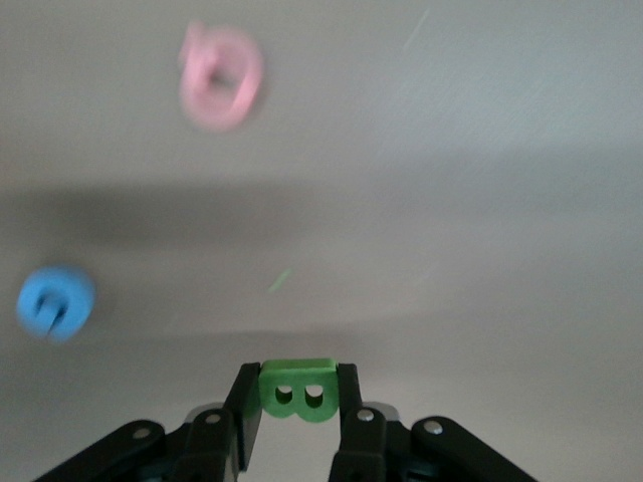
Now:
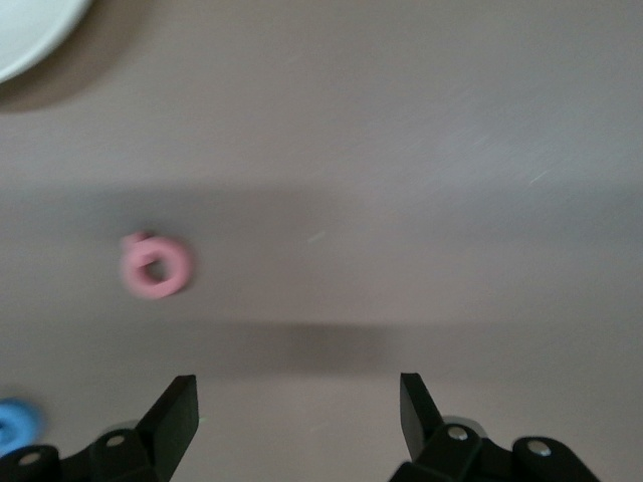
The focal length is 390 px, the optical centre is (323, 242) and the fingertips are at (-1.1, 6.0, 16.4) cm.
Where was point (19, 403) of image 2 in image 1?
[73, 272]
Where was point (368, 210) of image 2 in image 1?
out of view
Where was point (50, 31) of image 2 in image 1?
out of view
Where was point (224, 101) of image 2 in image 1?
out of view
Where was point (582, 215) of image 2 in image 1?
out of view
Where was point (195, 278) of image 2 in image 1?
[260, 103]
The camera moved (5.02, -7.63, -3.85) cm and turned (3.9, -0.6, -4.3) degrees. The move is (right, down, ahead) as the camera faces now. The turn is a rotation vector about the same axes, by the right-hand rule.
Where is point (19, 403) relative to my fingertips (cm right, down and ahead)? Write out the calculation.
In image 1: (73, 272)
Lens distortion: small
Corrected for the turn = (73, 272) rotated by (-3.9, 0.6, 4.3) degrees = (75, 280)
Shift in y = 280 − 403 = -123 px
Pixels from centre = 280 − 242 = 38 px
Depth = (focal length × move down − pixels from centre × move ahead) ÷ shift = (390 × (-7.63) − 38 × (-3.85)) ÷ (-123) = (-2975.7 − (-146.3)) ÷ (-123) = -2829.4 ÷ (-123) = 23.0 cm
Right of the camera ≈ -18.2 cm
Down from the camera ≈ 9.6 cm
From the fingertips = (right, down, depth) − fingertips = (-18.2, 9.6, 23.0) − (-1.1, 6.0, 16.4) = (-17.1, 3.6, 6.6) cm
Is that point where the fingertips would close? no
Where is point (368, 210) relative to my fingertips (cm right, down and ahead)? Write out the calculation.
In image 1: out of view, so can't triangulate
Depth by eye ≈ 21.0 cm
Right of the camera = (x − centre x) × depth ÷ focal length = (368 − 323) × 21.0 ÷ 390 = 2.4 cm
Down from the camera = (y − centre y) × depth ÷ focal length = (210 − 242) × 21.0 ÷ 390 = -1.7 cm
From the fingertips = (right, down, depth) − fingertips = (2.4, -1.7, 21.0) − (-1.1, 6.0, 16.4) = (3.5, -7.7, 4.6) cm
Is that point where the fingertips would close? no
